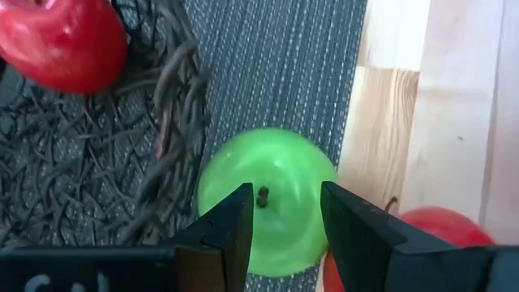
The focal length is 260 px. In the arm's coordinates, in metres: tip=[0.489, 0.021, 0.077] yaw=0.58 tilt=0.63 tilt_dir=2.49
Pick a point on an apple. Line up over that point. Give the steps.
Apple: pixel (269, 158)
Where the gripper would land: (291, 196)
Offset right in the image ≈ -0.010 m
Offset up in the image ≈ 0.019 m
Image right, in the arm's axes = (cos(yaw), sin(yaw)) = (cos(0.58), sin(0.58)) = (0.836, 0.548)
Image up, in the arm's axes = (-sin(yaw), cos(yaw)) = (-0.548, 0.836)
Move = offset right × image right + offset up × image up = -0.010 × (0.836, 0.548) + 0.019 × (-0.548, 0.836) = (-0.019, 0.010) m
Target = tip + move = (0.489, 0.021) + (-0.019, 0.010) = (0.470, 0.031) m
Length of the move = √((-0.019)² + 0.010²) = 0.021 m
Lined up before moving (within 0.02 m)? 0.021 ≥ 0.02, so no
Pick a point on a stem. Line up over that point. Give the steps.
Stem: pixel (262, 199)
Where the gripper would land: (291, 196)
Offset right in the image ≈ -0.014 m
Offset up in the image ≈ -0.001 m
Image right, in the arm's axes = (cos(yaw), sin(yaw)) = (cos(0.58), sin(0.58)) = (0.836, 0.548)
Image up, in the arm's axes = (-sin(yaw), cos(yaw)) = (-0.548, 0.836)
Move = offset right × image right + offset up × image up = -0.014 × (0.836, 0.548) + (-0.001) × (-0.548, 0.836) = (-0.011, -0.009) m
Target = tip + move = (0.489, 0.021) + (-0.011, -0.009) = (0.478, 0.012) m
Length of the move = √((-0.011)² + (-0.009)²) = 0.014 m
Lined up before moving (within 0.02 m)? 0.014 < 0.02, so yes
